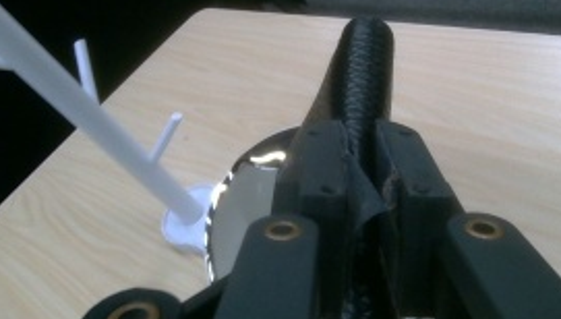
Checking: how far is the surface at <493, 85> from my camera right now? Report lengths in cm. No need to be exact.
~36 cm

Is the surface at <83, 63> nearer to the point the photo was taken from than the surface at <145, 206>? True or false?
true

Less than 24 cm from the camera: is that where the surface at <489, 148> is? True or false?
false

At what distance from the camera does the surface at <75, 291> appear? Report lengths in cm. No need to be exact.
~41 cm

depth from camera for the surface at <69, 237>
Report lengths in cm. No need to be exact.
~46 cm

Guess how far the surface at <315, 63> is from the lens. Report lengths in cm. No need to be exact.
~47 cm

